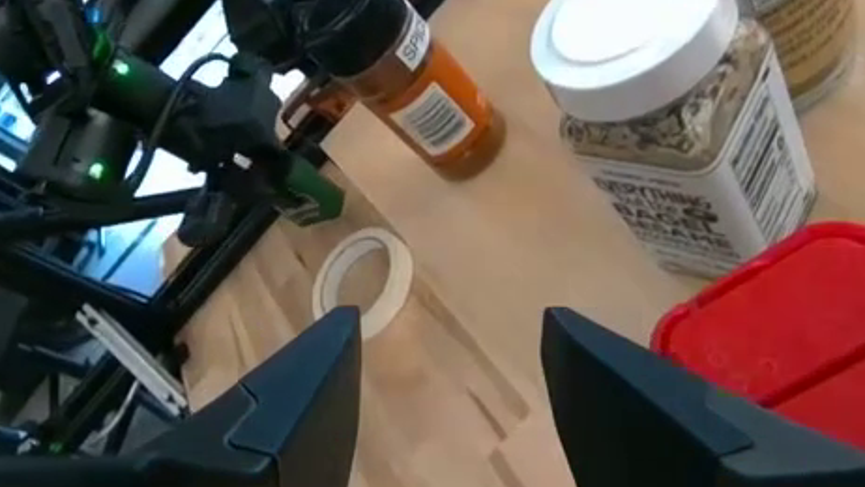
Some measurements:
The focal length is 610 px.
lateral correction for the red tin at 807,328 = right
